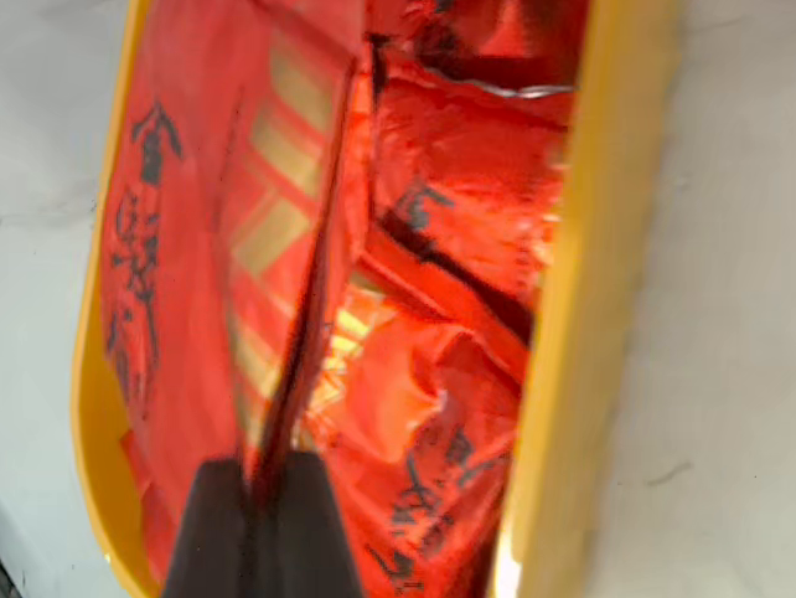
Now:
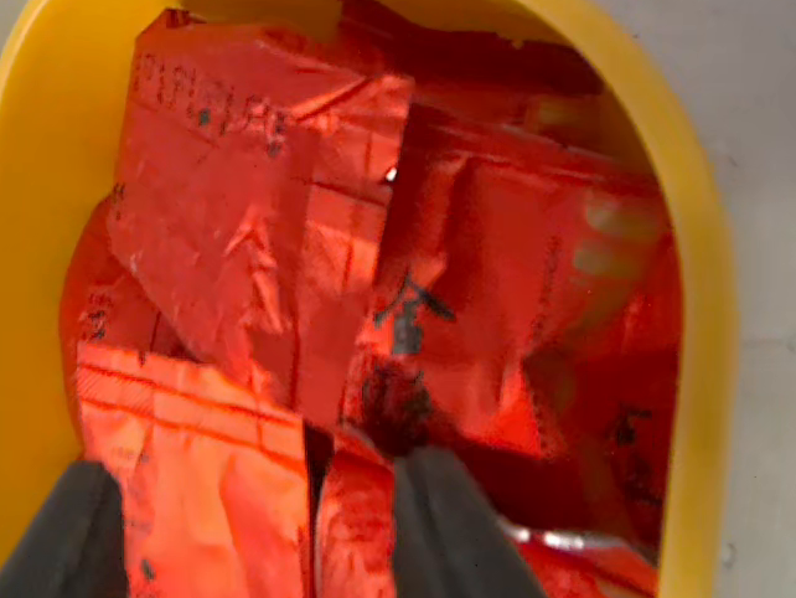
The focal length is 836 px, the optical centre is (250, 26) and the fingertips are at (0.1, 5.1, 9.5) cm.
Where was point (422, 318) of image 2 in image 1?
out of view
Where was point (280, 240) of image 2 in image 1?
out of view
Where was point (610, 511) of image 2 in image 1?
[562, 76]
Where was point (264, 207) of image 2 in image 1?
out of view
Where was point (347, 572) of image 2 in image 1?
[392, 152]
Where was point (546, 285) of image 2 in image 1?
out of view
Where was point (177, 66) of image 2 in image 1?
out of view
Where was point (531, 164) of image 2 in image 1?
out of view
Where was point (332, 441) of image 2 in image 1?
[393, 67]
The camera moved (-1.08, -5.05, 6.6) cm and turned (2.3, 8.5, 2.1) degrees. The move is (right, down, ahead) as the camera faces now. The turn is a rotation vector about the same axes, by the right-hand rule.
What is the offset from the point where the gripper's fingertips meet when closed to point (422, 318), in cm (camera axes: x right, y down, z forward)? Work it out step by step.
Match in image 1: out of view, so can't triangulate
Estimated depth ≈ 14.5 cm
Right of the camera ≈ 3.0 cm
Down from the camera ≈ 4.7 cm
Offset = (right, down, depth) - fingertips = (3.0, 4.7, 14.5) - (0.1, 5.1, 9.5) = (2.9, -0.4, 5.0) cm
If I closed now, would that point be between the fingertips? no
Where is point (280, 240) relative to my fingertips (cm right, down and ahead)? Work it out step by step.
Match in image 1: out of view, so can't triangulate
Estimated depth ≈ 14.1 cm
Right of the camera ≈ 0.5 cm
Down from the camera ≈ 3.4 cm
Offset = (right, down, depth) - fingertips = (0.5, 3.4, 14.1) - (0.1, 5.1, 9.5) = (0.4, -1.7, 4.6) cm
If I closed now, would that point be between the fingertips? no
